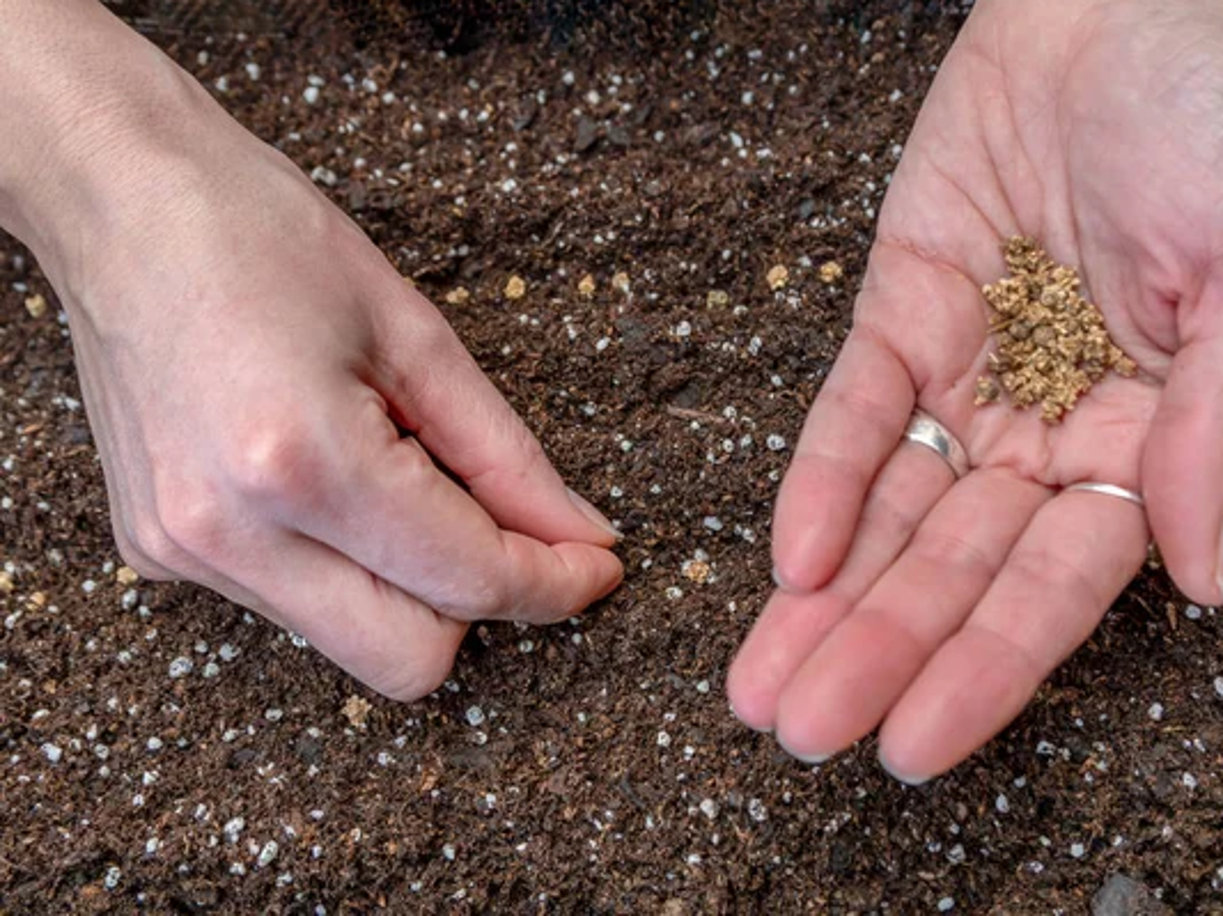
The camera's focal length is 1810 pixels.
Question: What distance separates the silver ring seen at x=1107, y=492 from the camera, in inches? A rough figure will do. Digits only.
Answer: 15

